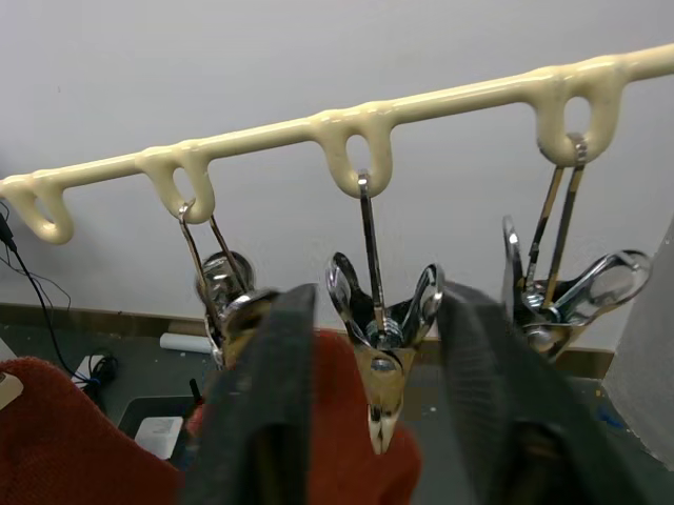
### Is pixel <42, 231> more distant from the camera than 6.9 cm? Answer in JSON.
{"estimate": true}

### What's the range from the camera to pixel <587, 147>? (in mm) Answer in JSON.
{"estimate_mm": 111}

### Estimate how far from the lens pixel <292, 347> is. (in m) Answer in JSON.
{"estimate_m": 0.074}

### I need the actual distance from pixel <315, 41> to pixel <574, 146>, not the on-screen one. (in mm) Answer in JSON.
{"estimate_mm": 637}

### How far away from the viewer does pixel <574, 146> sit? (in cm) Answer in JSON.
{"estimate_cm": 11.1}

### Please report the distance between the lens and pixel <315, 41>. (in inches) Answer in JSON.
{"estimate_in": 26.0}

